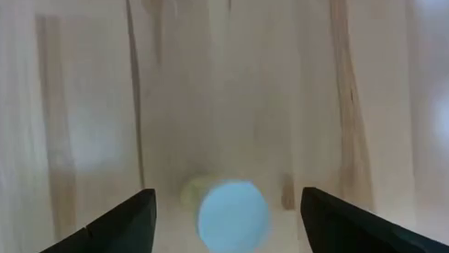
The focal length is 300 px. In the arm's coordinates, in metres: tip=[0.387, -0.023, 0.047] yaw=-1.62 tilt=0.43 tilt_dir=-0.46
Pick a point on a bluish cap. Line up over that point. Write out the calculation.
Bluish cap: at (232, 216)
Where the gripper would land: (236, 204)
Offset right in the image ≈ -0.002 m
Offset up in the image ≈ -0.003 m
Image right, in the arm's axes = (cos(yaw), sin(yaw)) = (cos(-1.62), sin(-1.62)) = (-0.049, -0.999)
Image up, in the arm's axes = (-sin(yaw), cos(yaw)) = (0.999, -0.049)
Move = offset right × image right + offset up × image up = -0.002 × (-0.049, -0.999) + (-0.003) × (0.999, -0.049) = (-0.003, 0.002) m
Goal = tip + move = (0.387, -0.023) + (-0.003, 0.002) = (0.384, -0.021) m
Length of the move = √((-0.003)² + 0.002²) = 0.004 m
Lined up before the move (within 0.02 m)? 0.004 < 0.02, so yes
